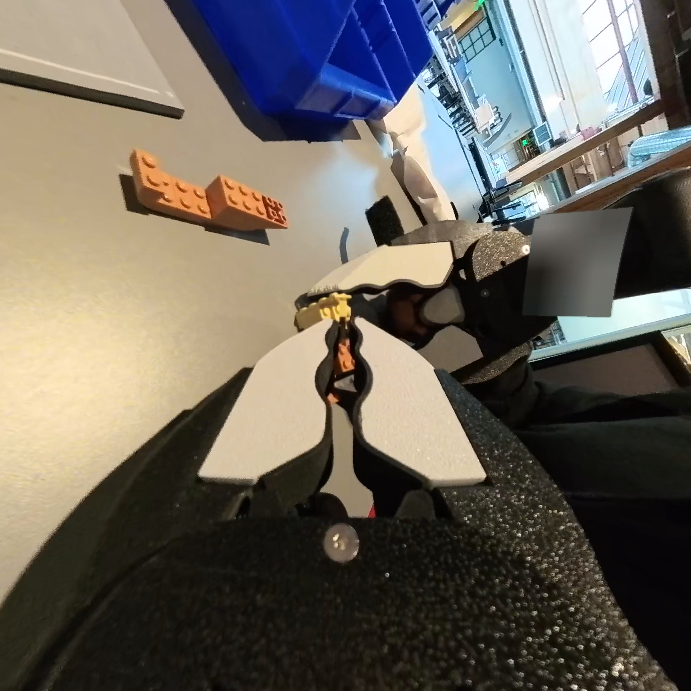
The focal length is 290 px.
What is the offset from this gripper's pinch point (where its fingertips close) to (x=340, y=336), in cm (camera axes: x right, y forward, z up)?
(-0.2, 0.3, -0.6)

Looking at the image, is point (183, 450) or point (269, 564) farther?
point (183, 450)

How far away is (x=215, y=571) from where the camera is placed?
0.149 ft

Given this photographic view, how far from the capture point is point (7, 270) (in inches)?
3.38

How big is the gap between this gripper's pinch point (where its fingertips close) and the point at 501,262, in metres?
0.113

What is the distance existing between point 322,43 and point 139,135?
0.389 ft

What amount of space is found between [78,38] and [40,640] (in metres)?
0.205

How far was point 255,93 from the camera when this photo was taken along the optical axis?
20.1 cm

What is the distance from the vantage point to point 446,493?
0.199 feet

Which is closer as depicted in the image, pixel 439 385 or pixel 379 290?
pixel 439 385

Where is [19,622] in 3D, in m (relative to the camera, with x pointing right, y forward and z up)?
(-0.078, 0.069, -0.066)

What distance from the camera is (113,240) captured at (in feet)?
0.363

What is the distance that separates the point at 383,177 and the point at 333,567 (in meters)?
0.428

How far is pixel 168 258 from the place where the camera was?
0.125m

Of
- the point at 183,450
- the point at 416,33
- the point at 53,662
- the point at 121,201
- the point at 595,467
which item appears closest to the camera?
the point at 53,662

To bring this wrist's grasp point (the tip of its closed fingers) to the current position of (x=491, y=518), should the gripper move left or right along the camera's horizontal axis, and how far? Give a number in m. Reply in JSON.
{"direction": "right", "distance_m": 0.029}

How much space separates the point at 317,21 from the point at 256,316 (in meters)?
0.170

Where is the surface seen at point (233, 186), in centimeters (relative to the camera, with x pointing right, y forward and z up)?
(-5.4, 13.9, 7.6)

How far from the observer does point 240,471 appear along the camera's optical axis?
0.211ft

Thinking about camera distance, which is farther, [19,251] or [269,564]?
[19,251]

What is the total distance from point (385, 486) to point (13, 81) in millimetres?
180

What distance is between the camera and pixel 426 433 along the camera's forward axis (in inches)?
2.87

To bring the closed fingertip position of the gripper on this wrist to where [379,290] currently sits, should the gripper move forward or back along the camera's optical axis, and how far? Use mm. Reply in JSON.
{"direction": "forward", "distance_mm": 32}

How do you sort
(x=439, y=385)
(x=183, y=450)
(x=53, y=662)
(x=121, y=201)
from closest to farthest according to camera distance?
(x=53, y=662) → (x=183, y=450) → (x=439, y=385) → (x=121, y=201)

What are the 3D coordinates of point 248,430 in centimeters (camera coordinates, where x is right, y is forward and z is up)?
(-2.5, 7.3, -2.1)

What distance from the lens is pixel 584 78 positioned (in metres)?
4.480

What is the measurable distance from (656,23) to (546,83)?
125.2 centimetres
